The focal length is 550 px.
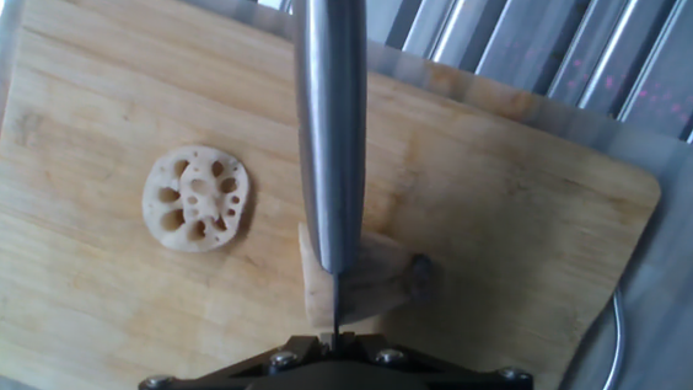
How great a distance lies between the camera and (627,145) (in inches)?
11.56

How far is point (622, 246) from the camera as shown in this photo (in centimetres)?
28.9

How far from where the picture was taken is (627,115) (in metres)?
0.292

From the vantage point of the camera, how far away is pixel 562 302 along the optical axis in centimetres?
29.8

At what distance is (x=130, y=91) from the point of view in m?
0.289

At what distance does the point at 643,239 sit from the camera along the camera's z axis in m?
0.303

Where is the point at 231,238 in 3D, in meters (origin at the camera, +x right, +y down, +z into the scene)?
(-0.061, 0.023, 0.295)

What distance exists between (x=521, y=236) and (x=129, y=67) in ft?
0.727

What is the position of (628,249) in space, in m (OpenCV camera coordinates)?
(0.146, 0.028, 0.289)

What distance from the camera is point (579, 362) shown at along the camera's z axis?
319 mm

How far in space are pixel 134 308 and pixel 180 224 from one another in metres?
0.063

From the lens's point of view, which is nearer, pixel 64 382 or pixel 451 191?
pixel 451 191

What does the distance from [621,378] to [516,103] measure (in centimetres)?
16.9

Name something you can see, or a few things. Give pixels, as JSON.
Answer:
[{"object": "long grey metal knife", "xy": [329, 106]}]

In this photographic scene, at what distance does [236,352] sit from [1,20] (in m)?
0.224

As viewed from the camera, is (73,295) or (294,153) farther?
(73,295)

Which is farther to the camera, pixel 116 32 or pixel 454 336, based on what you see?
pixel 454 336

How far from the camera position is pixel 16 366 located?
32.8cm
